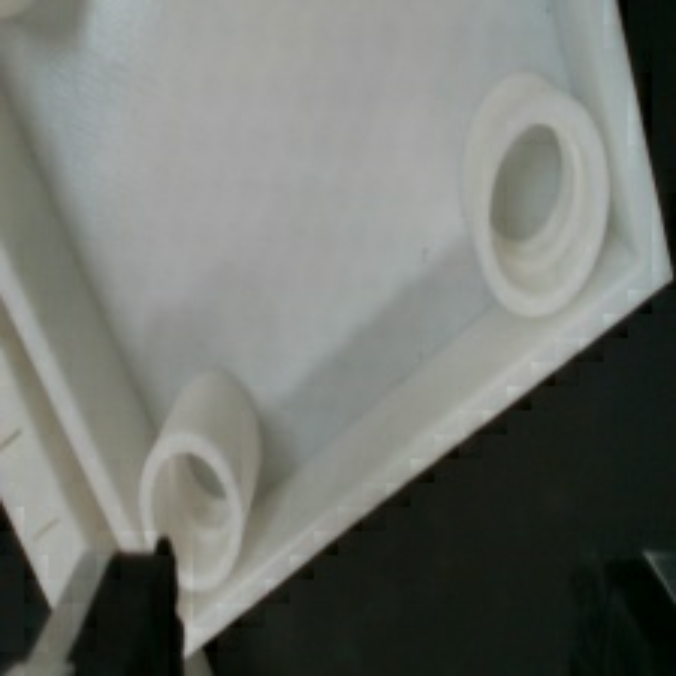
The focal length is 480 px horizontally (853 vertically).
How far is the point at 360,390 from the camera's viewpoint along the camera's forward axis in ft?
0.54

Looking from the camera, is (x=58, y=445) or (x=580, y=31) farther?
(x=58, y=445)

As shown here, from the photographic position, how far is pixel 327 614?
0.618 ft

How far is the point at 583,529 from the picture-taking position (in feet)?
0.57

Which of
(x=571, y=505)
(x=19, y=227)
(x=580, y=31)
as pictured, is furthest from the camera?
(x=571, y=505)

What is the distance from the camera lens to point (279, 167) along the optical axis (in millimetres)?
151

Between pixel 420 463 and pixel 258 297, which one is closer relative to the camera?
pixel 420 463

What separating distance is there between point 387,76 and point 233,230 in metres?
0.06

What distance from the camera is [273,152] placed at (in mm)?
151

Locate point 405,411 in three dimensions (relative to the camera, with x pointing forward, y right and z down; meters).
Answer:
(0.152, 0.020, 0.014)

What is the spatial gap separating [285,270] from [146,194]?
0.155ft

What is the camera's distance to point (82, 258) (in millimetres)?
163

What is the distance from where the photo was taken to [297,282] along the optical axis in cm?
15.9

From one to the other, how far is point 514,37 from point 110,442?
14.3cm

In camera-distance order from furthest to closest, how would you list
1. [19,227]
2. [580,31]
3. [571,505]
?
[571,505], [19,227], [580,31]

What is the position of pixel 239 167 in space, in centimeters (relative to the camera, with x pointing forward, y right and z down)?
(15.2, -3.3, -3.0)

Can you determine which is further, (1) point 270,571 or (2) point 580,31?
(1) point 270,571

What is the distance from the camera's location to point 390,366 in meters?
0.16

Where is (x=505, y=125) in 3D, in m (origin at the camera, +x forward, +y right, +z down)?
(0.119, 0.041, -0.029)

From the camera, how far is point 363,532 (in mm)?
179

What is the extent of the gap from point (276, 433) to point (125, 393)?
5.2 cm

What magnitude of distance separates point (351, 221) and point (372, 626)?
93 millimetres
